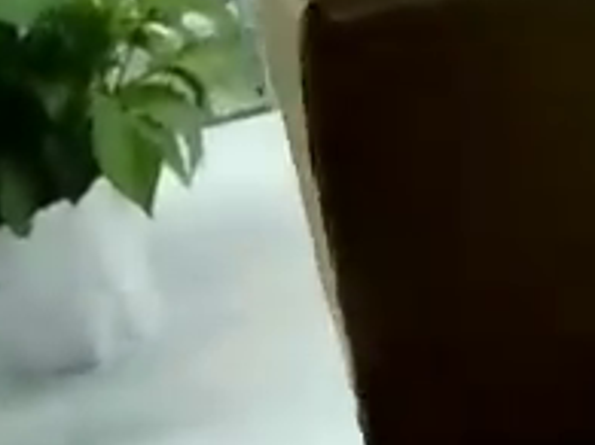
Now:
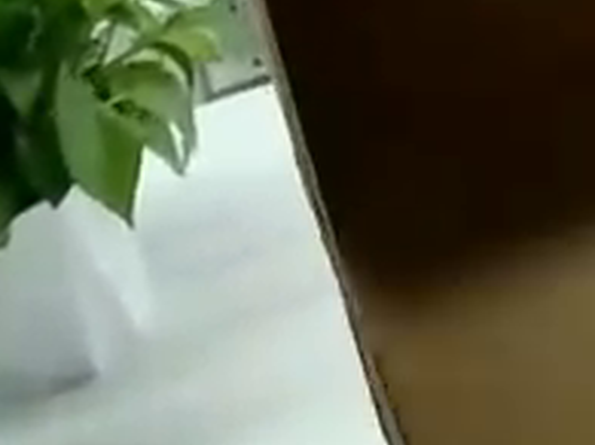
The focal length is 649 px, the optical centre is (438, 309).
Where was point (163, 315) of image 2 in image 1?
[164, 312]
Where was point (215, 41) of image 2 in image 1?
[221, 68]
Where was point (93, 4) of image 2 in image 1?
[117, 29]
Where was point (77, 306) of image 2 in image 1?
[87, 298]
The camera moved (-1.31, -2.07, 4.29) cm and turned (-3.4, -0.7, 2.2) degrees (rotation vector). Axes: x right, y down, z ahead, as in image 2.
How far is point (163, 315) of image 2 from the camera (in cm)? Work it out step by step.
Same point in image 1: (164, 312)
Lens distortion: too large to triangulate
Depth ≈ 43.1 cm
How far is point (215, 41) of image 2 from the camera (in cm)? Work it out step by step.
Same point in image 1: (221, 68)
Lens distortion: too large to triangulate
Depth ≈ 39.3 cm
